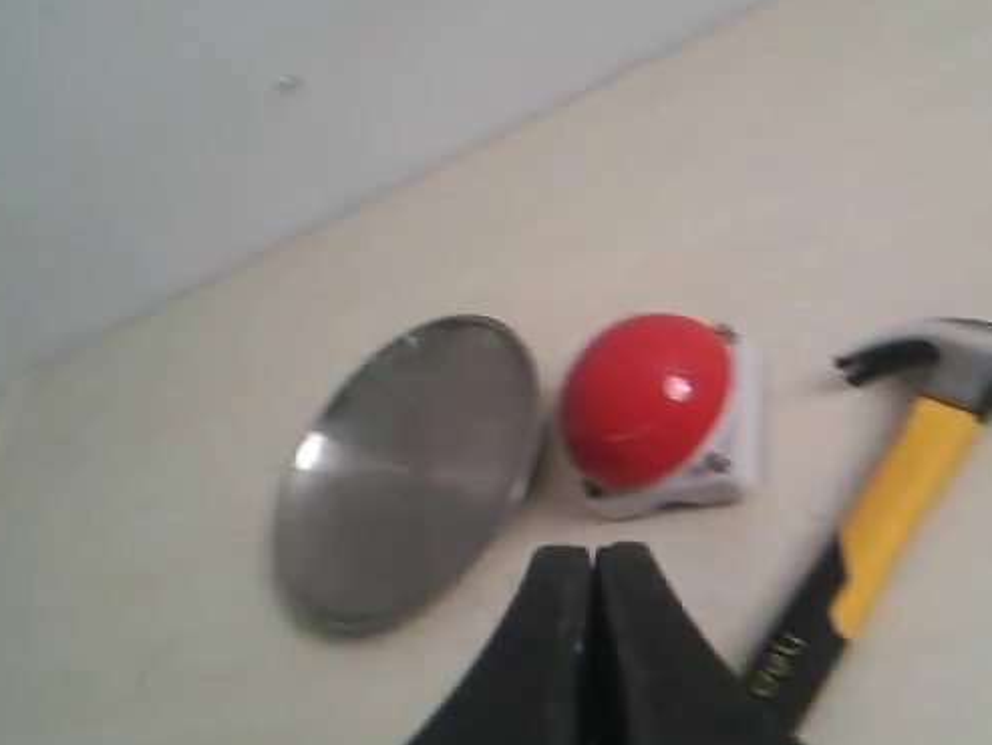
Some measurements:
To center the gripper on the hammer, go left or right? right
Estimate how much forward motion is left before the fingertips draw level with the yellow-and-black handle. (in cm) Digits only. 23.1
In a straight line, how far is the red button from the fingertips (cm)? Digits only. 32.1
how far sideways is the yellow-and-black handle from the tool tip
(in cm) Digits only. Positive means right. 10.0
How far ahead of your fingertips is the hammer, counting only the way the gripper faces (cm)? Digits only. 27.1
